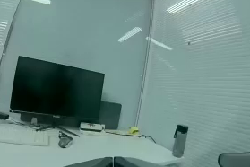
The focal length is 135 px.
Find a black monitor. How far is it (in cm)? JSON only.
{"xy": [58, 92], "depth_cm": 87.3}
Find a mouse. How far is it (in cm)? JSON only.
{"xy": [64, 142], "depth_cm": 67.3}
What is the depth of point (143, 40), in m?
1.34
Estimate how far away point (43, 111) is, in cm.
82.9
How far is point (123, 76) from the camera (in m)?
1.26
